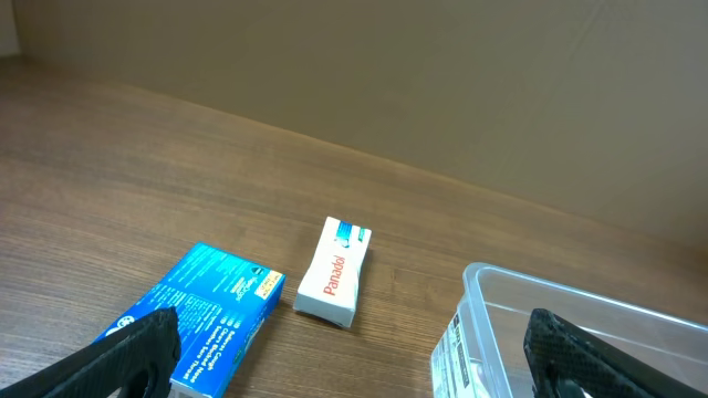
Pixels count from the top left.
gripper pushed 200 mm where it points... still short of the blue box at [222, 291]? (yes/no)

no

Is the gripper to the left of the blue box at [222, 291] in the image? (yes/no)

no

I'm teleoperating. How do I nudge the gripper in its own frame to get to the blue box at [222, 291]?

left by 95 mm; down by 101 mm; forward by 133 mm

